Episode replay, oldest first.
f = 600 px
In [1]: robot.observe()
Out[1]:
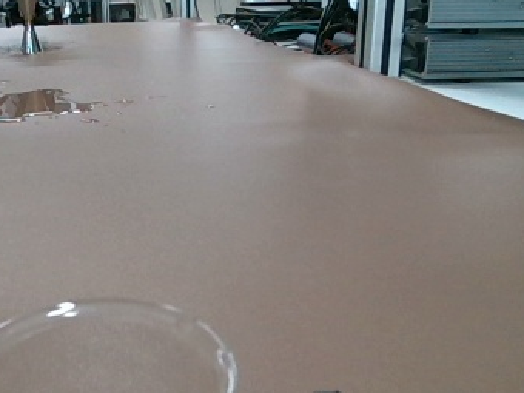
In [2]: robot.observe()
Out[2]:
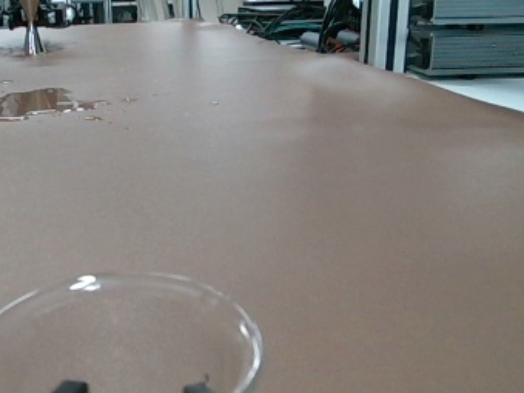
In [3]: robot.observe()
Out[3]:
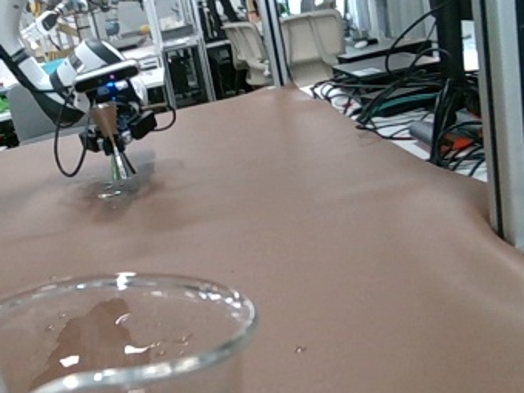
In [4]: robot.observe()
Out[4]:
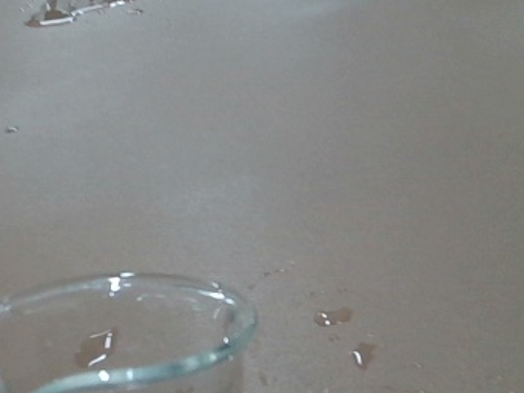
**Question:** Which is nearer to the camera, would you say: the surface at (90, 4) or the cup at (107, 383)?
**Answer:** The cup at (107, 383)

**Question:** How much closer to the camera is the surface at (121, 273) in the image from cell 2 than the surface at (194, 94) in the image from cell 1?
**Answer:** 16 in

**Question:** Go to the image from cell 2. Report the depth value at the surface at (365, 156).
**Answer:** 16 in

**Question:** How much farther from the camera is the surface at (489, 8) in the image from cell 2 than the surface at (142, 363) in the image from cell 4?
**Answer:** 23 in

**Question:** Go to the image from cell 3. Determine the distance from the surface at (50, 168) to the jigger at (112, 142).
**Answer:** 14 in

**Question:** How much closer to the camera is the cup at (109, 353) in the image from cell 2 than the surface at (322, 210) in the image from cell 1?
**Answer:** 6 in

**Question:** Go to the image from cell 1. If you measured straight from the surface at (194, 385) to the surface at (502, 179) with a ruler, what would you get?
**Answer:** 11 in

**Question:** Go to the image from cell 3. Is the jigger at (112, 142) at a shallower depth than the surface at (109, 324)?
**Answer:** No

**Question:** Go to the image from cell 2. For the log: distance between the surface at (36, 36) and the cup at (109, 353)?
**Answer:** 38 in

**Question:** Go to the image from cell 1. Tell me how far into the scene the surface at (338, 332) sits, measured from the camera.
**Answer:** 9 in

